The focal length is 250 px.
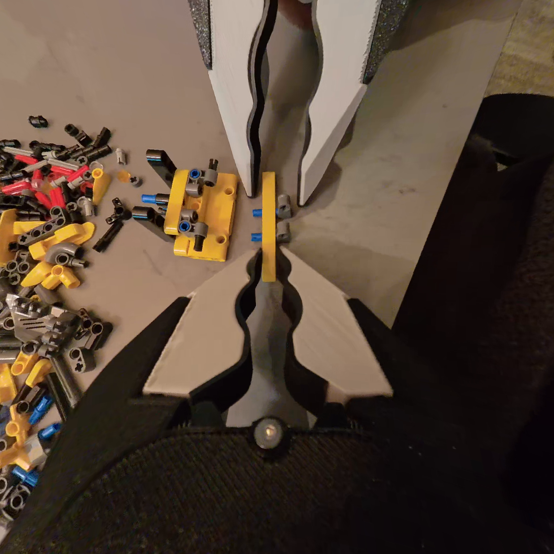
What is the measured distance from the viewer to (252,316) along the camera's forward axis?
0.149 m

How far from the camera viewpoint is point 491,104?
269mm

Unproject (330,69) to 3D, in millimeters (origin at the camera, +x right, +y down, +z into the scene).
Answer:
(24, -92, 110)

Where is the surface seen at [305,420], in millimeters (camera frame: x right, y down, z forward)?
(15, 78, 137)

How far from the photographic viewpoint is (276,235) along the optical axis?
15.3 cm

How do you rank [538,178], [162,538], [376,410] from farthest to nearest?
[538,178], [376,410], [162,538]

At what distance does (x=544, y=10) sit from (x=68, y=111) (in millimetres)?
1885

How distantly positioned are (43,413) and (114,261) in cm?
9.5

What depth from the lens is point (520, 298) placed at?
0.113m

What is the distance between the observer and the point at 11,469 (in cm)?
13.1

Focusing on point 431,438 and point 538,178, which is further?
point 538,178

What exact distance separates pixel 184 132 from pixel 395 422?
202mm

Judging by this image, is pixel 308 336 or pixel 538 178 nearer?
pixel 308 336

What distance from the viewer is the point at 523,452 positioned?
0.315ft

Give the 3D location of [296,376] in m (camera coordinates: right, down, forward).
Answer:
(0.006, 0.029, 0.072)

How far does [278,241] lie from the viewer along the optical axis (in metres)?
0.156

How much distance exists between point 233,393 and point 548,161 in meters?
0.229

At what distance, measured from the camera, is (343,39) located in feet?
0.340

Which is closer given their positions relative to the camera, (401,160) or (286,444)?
(286,444)

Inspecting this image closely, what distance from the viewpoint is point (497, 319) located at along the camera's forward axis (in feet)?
0.383

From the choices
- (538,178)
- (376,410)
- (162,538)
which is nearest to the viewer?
(162,538)

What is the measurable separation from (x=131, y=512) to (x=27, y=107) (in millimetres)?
271

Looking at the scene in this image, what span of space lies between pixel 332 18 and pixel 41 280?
0.207 m
